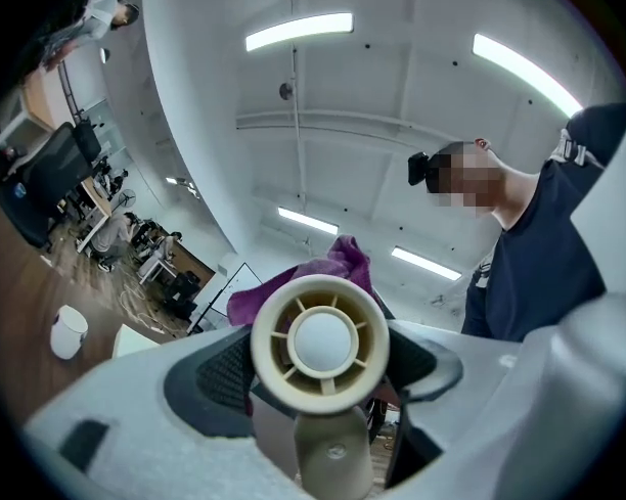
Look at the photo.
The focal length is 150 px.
### Find the distance between the white ceiling at (393, 125) and the camera. No need to be exact.
1.55 m

### From the camera, how far is the little fan at (321, 343)? No need to be exact.
0.08 m

### I need to know if the spot at pixel (285, 317) is closer than 0.06 m to the camera. Write 1 for yes and 0 for no.
0

### How far is the spot at pixel (206, 341) from me, looking through this camera? No need to be exact.
0.07 m

### I want to know how far the spot at pixel (183, 214) is from the camera. No need to be exact.
4.59 m

